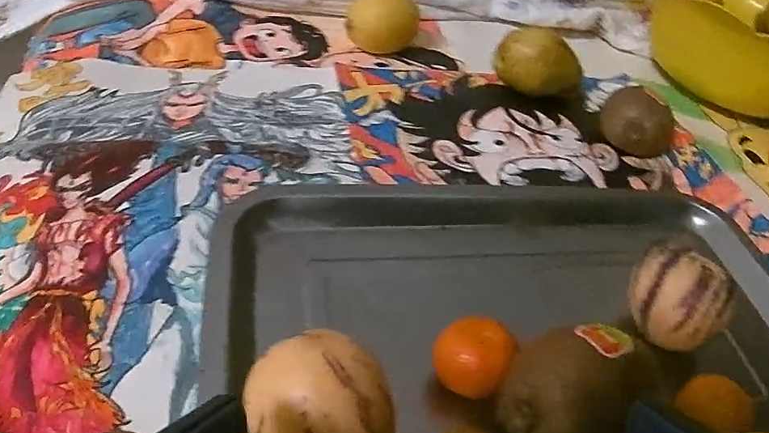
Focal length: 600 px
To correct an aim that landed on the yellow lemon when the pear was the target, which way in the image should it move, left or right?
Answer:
Right.
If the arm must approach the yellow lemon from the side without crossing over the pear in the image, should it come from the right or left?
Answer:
Left.
